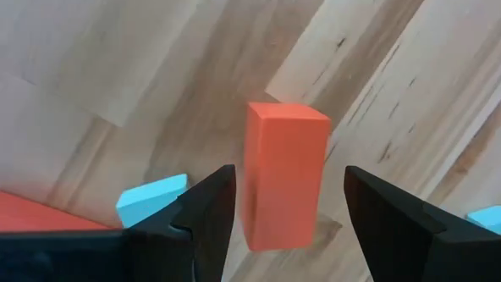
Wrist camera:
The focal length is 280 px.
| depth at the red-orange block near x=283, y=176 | 10.2 cm |
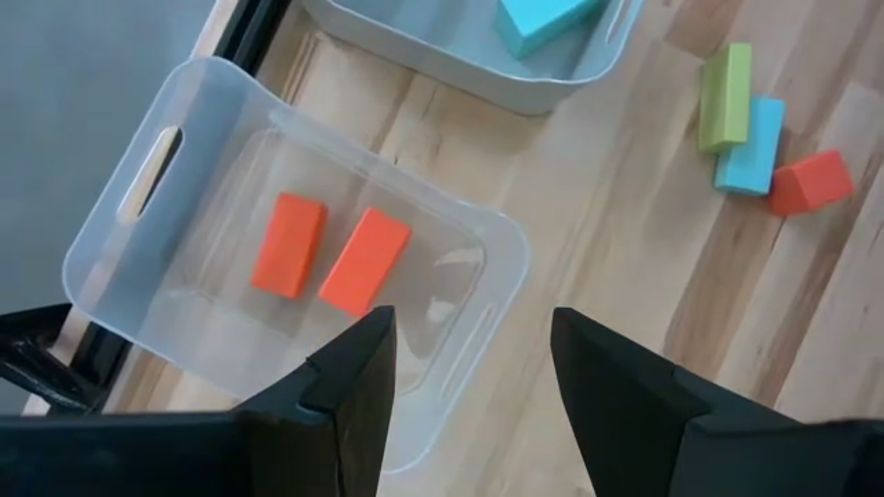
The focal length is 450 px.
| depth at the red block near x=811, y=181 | 27.1 cm |
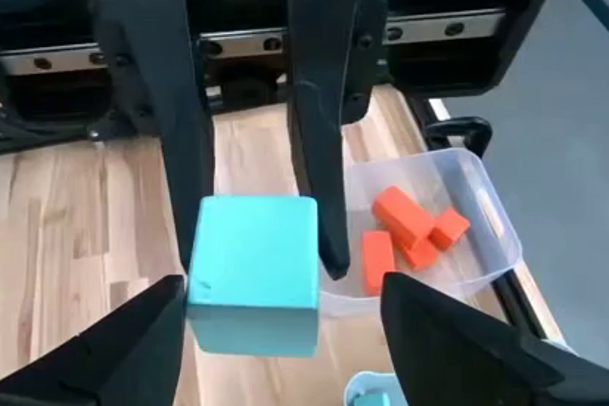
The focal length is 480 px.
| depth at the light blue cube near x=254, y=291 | 10.8 cm |
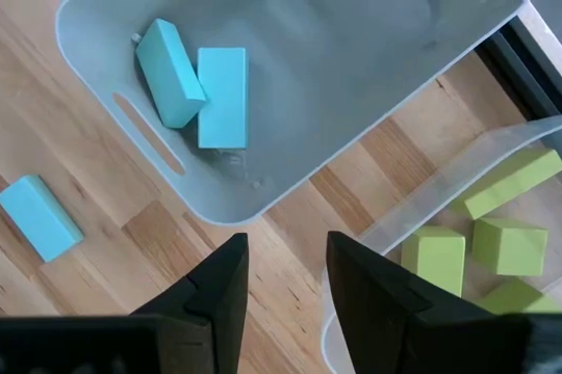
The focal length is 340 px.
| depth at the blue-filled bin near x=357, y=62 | 22.9 cm |
